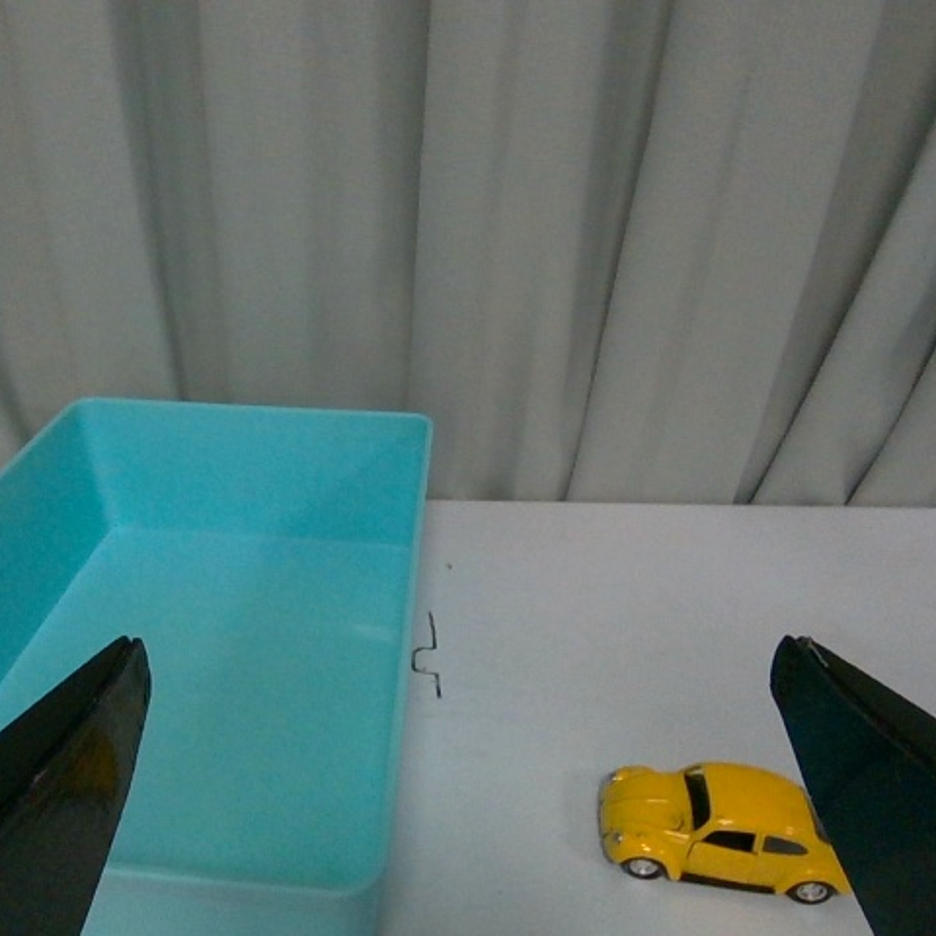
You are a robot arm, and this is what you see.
* **the teal bin near (211, 702) lateral position vs fingertips (m):** left by 0.099
* **forward reach from fingertips to the teal bin near (211, 702) (m):** 0.227
